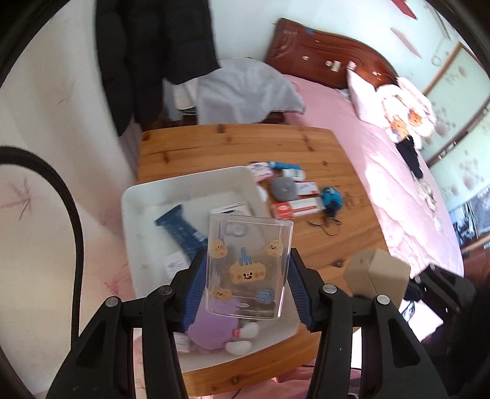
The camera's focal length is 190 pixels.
Does the right side of the frame lie nearer to the white bin seen at (135, 196) than the left side does?
(A) yes (B) no
(B) no

If the dark blue flat packet seen at (181, 229) tows the grey round disc behind it, which way is the pair heading in the image, right or left?
(A) left (B) right
(A) left

To push the dark blue flat packet seen at (181, 229) away from the grey round disc, which side of the dark blue flat packet seen at (181, 229) does my hand go on, left or right, from the camera's view?
(A) left (B) right
(B) right

